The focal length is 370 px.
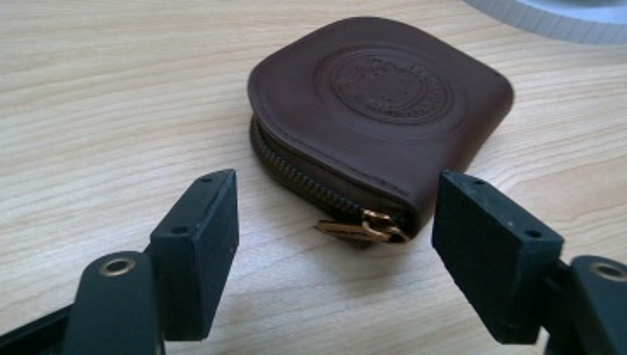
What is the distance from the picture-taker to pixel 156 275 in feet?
0.23

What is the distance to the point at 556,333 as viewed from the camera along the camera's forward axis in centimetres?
6.7

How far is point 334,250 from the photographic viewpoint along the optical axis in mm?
135

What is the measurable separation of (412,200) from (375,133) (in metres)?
0.03

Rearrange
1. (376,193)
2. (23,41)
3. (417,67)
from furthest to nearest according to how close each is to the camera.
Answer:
(23,41), (417,67), (376,193)

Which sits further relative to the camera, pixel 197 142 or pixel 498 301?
pixel 197 142

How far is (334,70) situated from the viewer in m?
0.15

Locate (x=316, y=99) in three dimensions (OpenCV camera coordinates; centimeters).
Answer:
(0.1, -2.8, 13.4)

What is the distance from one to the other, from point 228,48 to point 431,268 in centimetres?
14.9

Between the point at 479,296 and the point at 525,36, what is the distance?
225 millimetres

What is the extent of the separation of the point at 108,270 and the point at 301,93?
91 millimetres

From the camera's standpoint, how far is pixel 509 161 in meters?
0.17

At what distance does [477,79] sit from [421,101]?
3.5cm

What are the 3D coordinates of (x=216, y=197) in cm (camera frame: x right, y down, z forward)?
(-2.2, 0.4, 8.3)

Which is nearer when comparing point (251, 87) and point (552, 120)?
point (251, 87)

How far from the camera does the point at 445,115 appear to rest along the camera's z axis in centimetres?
13.9

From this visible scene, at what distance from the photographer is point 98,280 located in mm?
60

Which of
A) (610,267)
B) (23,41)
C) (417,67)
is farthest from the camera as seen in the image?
(23,41)

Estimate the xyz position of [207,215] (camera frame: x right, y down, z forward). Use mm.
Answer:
(-22, 8, 75)

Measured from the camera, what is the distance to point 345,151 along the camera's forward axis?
12.2 centimetres

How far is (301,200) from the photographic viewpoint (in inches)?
5.74

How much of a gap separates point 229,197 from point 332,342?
59 mm

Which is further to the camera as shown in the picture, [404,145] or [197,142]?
[197,142]
